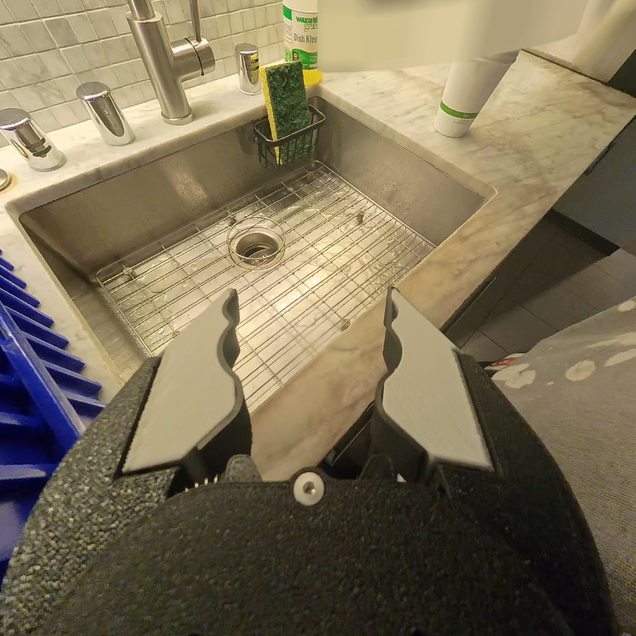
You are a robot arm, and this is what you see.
> Depth estimate for the green-and-yellow sponge at 285,99, please.
A: 1068 mm
B: 4811 mm
C: 503 mm
D: 2267 mm
C
> what depth is the stainless steel sink at 137,206 at
A: 218 mm
B: 466 mm
B
> Checking: how far is the point at 292,179 from my camera right now?
A: 292 mm
B: 441 mm
C: 665 mm
C
> Compute the depth of the point at 367,235 in camera coordinates.
A: 1052 mm
B: 1848 mm
C: 341 mm
D: 599 mm
D
> Taking depth into account, what's the distance between the green-and-yellow sponge at 285,99 and the stainless steel sink at 137,206?
A: 336 mm
B: 85 mm
C: 135 mm
D: 212 mm
A
> What's the distance from my viewpoint to the point at 19,437?
A: 210 mm
B: 134 mm
C: 85 mm
B
